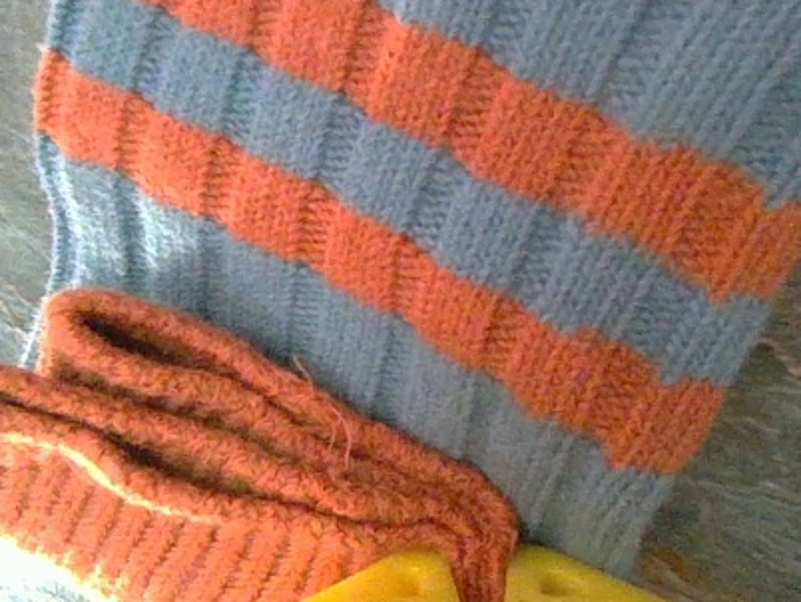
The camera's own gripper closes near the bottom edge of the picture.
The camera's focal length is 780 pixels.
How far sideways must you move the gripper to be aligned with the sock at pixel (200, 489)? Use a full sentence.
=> The horizontal offset in the image from the tool tip to the sock at pixel (200, 489) is 33mm left.
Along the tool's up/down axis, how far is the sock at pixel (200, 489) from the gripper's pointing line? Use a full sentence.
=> To bring the jaws onto the sock at pixel (200, 489) vertically in the wrist view, the gripper should travel 15mm up.
